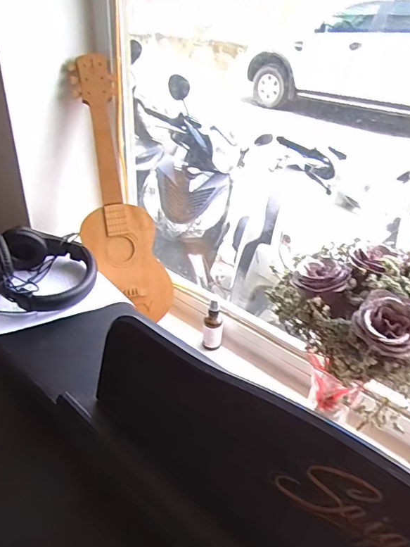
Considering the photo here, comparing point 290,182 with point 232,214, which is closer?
point 290,182

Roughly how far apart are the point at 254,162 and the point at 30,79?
1.787 metres

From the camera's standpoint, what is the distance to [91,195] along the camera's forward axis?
3.156ft

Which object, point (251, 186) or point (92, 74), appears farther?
point (251, 186)

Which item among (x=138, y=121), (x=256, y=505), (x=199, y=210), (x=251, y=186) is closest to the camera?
(x=256, y=505)

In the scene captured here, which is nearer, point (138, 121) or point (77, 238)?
point (77, 238)

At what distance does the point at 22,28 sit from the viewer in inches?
28.83

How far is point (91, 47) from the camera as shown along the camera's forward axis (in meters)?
0.778

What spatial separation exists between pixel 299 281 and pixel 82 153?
59.8 centimetres

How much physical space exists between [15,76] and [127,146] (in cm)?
26.0

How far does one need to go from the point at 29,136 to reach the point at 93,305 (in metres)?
0.392

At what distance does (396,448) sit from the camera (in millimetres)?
642

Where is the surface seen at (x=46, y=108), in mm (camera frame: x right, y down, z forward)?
(-333, -347, 838)

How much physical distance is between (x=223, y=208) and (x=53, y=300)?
4.057 ft

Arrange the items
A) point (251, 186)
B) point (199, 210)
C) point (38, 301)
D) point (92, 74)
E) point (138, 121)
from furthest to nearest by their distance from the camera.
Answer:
point (251, 186) > point (138, 121) > point (199, 210) > point (92, 74) > point (38, 301)

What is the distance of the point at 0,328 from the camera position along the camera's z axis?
606mm

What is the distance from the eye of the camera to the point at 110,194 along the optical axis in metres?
0.819

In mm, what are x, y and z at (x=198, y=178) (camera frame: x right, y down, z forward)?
(-28, -409, 1748)

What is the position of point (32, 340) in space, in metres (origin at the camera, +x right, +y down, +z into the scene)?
(-0.267, 0.103, 0.625)

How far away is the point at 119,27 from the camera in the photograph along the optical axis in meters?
0.790

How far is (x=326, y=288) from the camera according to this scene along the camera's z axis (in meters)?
0.464

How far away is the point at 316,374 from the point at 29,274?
0.511 meters

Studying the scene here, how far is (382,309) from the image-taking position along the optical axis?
41.8 cm
